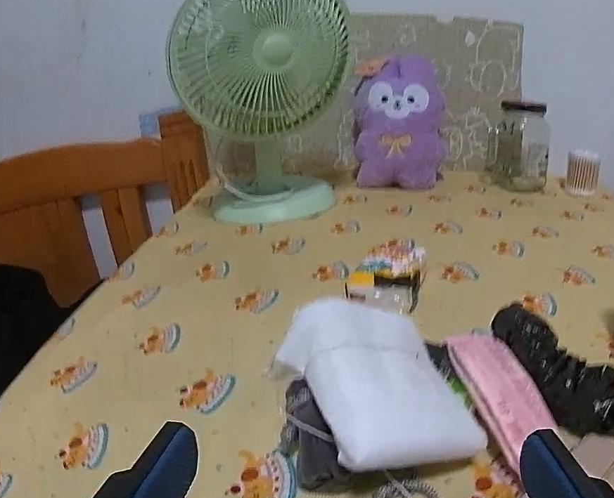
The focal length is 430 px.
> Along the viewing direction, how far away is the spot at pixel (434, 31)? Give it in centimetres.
approx. 63.5 centimetres
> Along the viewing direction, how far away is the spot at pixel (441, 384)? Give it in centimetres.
approx. 18.9 centimetres
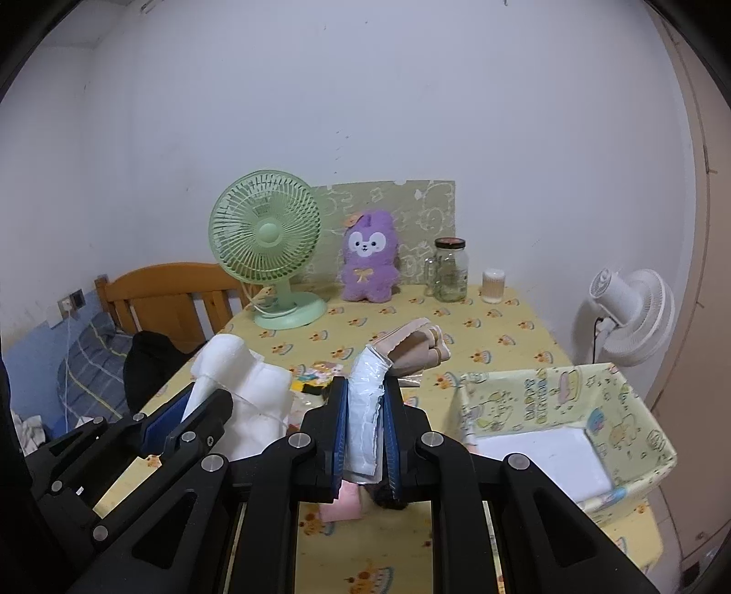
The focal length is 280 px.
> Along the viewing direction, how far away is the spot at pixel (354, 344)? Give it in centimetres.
approx. 50.2 centimetres
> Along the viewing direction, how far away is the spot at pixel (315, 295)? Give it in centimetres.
approx. 68.1 centimetres
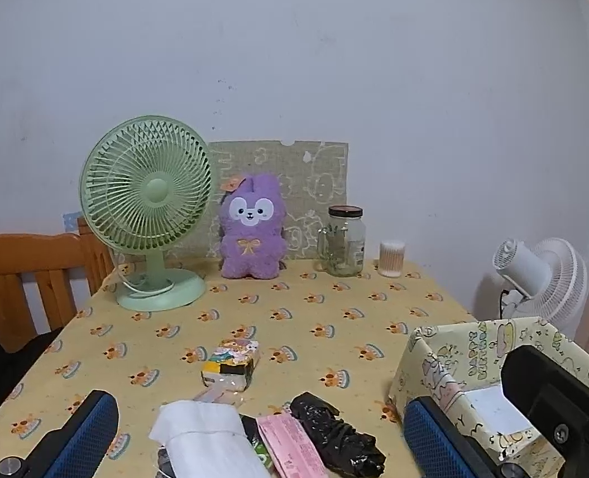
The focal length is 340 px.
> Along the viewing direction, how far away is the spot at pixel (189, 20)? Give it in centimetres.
approx. 64.1 centimetres
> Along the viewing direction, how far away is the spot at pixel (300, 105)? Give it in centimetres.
approx. 73.2 centimetres
